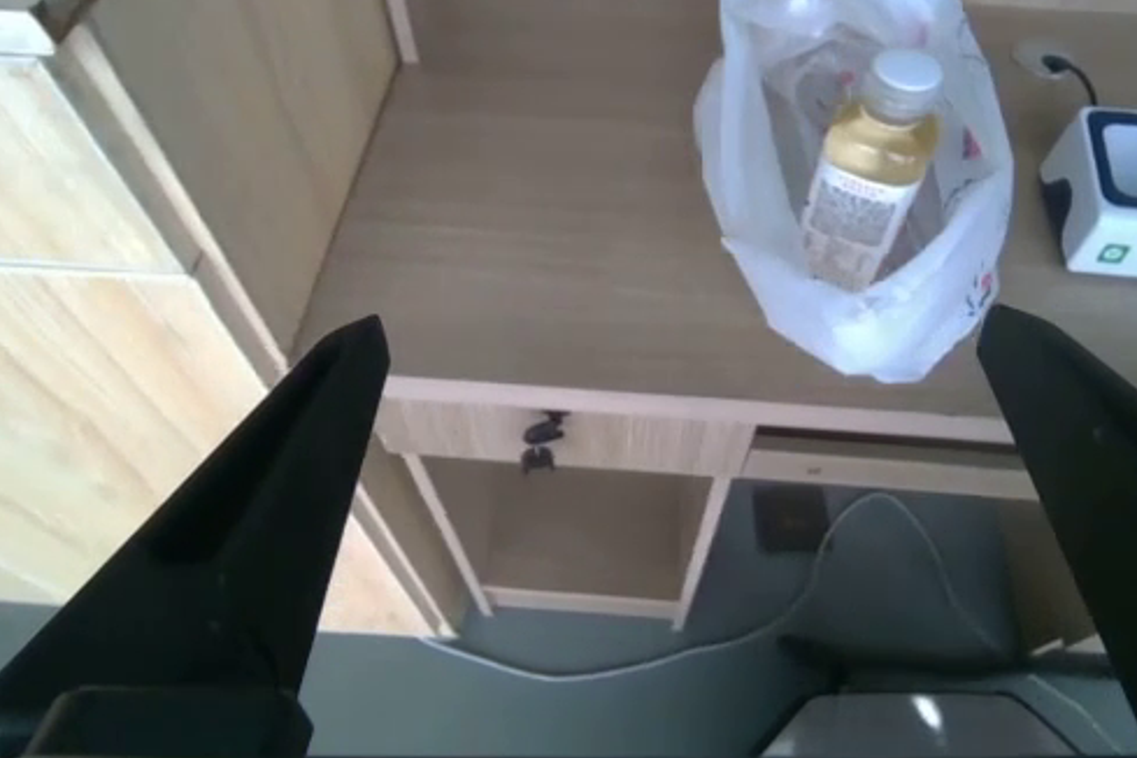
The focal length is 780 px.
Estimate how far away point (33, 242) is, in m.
0.397
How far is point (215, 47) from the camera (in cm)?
40.1
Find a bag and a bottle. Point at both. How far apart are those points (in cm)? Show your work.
Bag: at (828, 3), depth ≈ 60.2 cm
Bottle: at (884, 126), depth ≈ 42.0 cm
Gap across the image ≈ 15.8 cm
Depth gap = 60.2 - 42.0 = 18.2 cm
Distance = √(gap across the image² + depth gap²) = √(15.8² + 18.2²) = 24.1 cm
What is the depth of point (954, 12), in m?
0.552
